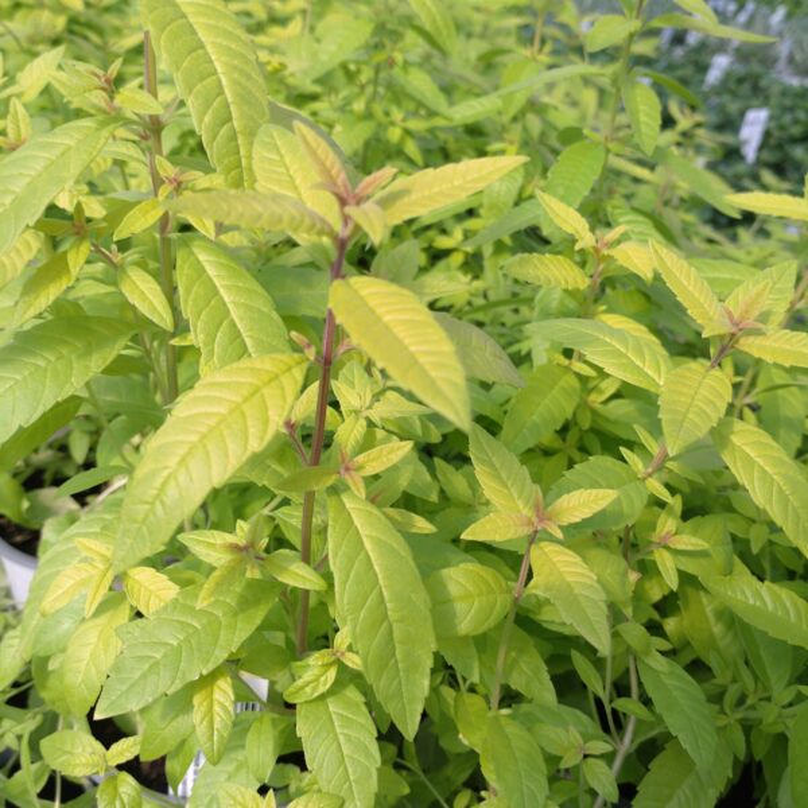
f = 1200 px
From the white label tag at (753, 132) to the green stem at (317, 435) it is 95.7 centimeters.
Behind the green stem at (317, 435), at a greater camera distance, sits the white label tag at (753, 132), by 82.4 centimeters.
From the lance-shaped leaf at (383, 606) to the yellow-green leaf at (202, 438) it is 9.1 centimeters.
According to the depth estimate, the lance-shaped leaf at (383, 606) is 40.5 centimeters from the camera.
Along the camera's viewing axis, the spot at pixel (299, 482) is 40.6 centimeters out.
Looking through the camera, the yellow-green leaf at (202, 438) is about 35.9 centimeters away.
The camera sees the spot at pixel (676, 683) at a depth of 48.2 centimeters.
